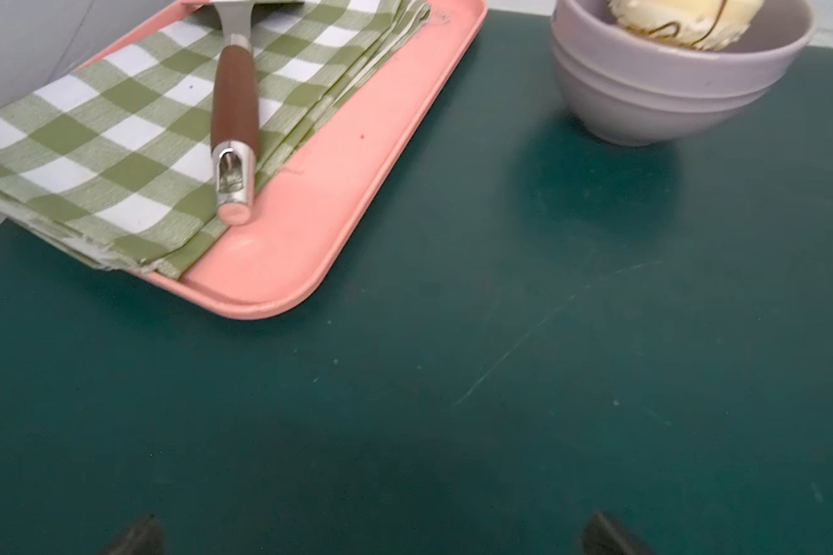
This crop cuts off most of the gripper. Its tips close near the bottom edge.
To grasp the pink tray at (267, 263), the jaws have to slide left.
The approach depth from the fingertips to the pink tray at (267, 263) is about 5in.
